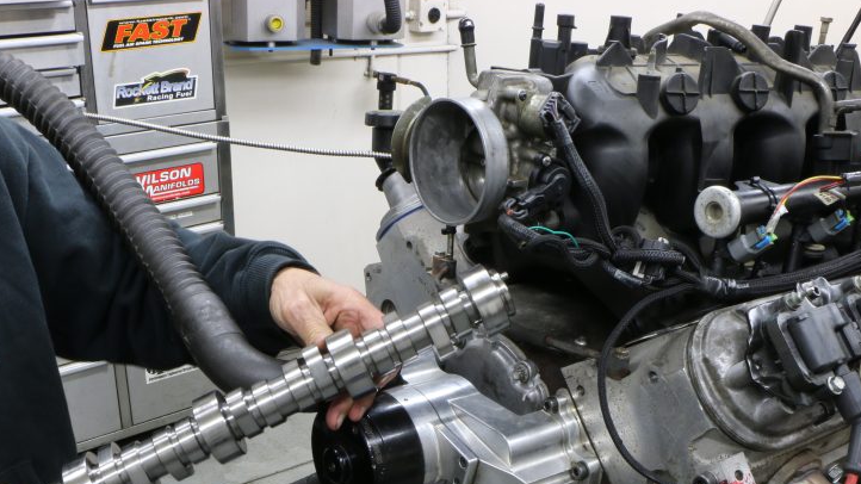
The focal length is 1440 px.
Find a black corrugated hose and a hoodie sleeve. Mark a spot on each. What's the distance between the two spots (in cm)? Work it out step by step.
Black corrugated hose: at (116, 200), depth ≈ 146.2 cm
Hoodie sleeve: at (121, 284), depth ≈ 150.2 cm
Difference in the image plane ≈ 8.1 cm
Depth difference = 150.2 - 146.2 = 4.0 cm
Straight-line distance = sqrt(difference in the image plane^2 + depth difference^2) = sqrt(8.1^2 + 4.0^2) = 9.0 cm
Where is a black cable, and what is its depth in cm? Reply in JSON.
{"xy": [617, 434], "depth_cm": 138.3}
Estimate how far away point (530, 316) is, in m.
1.587
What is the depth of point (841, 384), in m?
1.297
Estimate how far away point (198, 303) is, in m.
1.389
